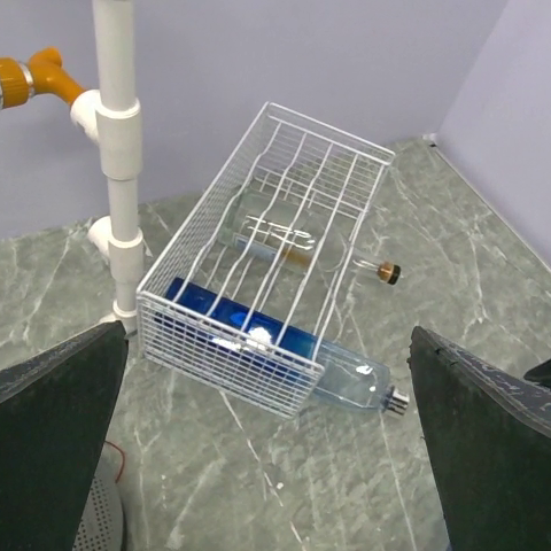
Determine how far the end effector tips are from the rack at (188, 343). [cm] Leave out the unit.
=> 40.0
